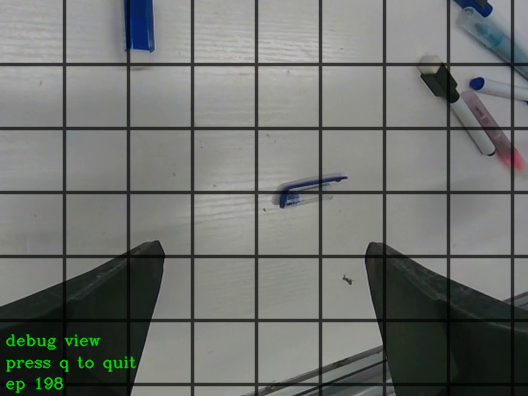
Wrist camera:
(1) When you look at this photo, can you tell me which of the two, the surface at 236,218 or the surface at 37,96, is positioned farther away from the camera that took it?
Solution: The surface at 236,218.
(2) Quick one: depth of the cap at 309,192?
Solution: 23.7 centimetres.
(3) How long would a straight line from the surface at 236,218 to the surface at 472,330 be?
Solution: 16.3 centimetres.
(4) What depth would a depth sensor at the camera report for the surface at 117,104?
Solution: 18.0 centimetres.
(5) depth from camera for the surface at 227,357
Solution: 24.1 centimetres.
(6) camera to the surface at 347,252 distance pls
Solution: 26.5 centimetres.
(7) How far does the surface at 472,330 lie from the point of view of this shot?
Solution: 6.8 centimetres.
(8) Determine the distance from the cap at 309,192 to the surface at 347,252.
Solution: 5.9 centimetres.
